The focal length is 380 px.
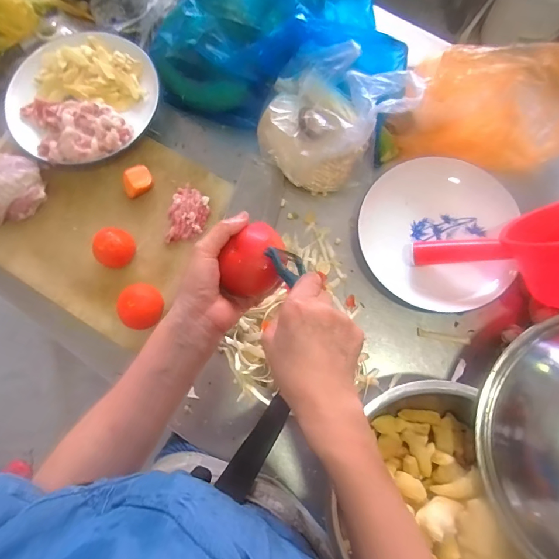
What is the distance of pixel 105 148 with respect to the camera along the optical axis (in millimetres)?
590

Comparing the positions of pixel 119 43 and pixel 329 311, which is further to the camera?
pixel 119 43

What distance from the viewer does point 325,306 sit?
335 mm

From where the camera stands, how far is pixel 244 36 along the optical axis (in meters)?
0.576

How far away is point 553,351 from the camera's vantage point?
53.2cm

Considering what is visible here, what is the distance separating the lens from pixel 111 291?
0.569m

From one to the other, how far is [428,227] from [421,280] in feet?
0.289

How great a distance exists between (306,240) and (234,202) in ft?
0.419

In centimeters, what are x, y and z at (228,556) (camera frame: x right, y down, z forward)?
(-3.0, 16.1, 22.1)

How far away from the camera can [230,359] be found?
563 mm

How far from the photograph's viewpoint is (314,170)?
57.4cm

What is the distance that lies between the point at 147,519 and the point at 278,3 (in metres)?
0.686

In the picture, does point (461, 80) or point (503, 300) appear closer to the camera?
point (461, 80)

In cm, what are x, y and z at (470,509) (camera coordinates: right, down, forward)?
(23.6, 28.4, 47.1)

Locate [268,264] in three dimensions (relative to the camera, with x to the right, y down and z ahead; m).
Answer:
(-0.011, -0.015, 0.382)

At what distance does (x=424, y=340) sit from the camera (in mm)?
571

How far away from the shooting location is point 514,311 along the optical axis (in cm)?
57.4

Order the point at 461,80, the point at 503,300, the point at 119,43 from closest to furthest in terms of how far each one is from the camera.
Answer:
the point at 461,80 → the point at 503,300 → the point at 119,43

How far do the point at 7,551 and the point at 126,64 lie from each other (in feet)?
2.164

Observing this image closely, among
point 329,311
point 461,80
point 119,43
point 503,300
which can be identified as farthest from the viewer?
point 119,43

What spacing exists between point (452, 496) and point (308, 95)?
1.864ft

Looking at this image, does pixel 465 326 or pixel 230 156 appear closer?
pixel 465 326

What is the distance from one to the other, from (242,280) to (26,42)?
63.9cm
